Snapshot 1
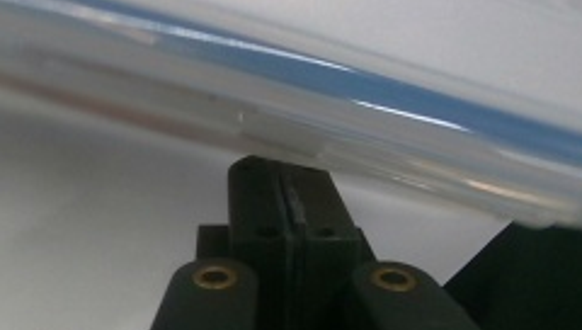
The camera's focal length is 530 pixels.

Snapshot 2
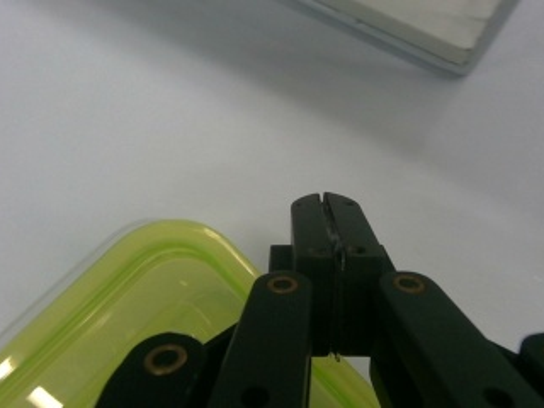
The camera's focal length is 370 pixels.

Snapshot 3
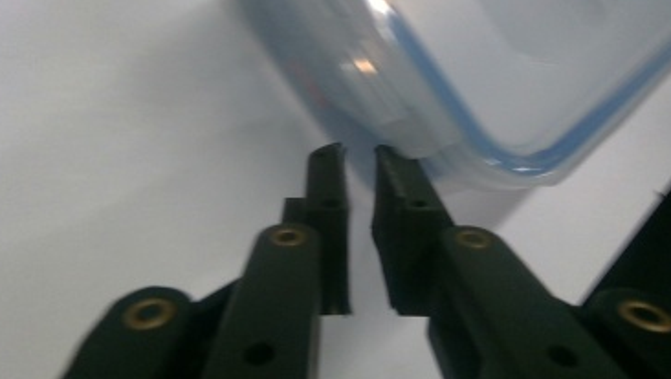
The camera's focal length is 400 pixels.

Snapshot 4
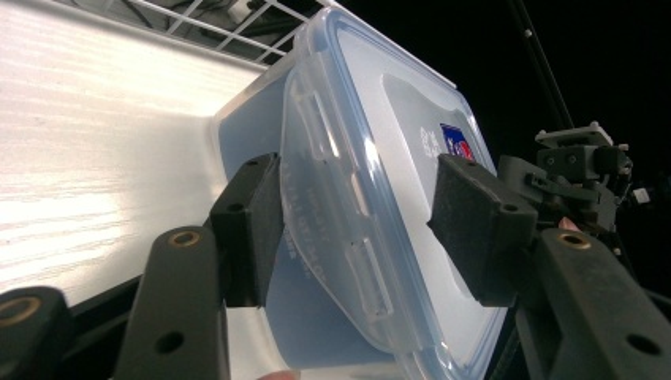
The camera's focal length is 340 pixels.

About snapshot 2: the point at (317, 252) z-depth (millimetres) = 80
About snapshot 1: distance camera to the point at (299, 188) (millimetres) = 109
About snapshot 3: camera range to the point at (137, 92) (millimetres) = 131
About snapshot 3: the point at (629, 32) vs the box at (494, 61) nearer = box at (494, 61)
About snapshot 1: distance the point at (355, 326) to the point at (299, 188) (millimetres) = 37
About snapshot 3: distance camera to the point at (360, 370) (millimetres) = 130
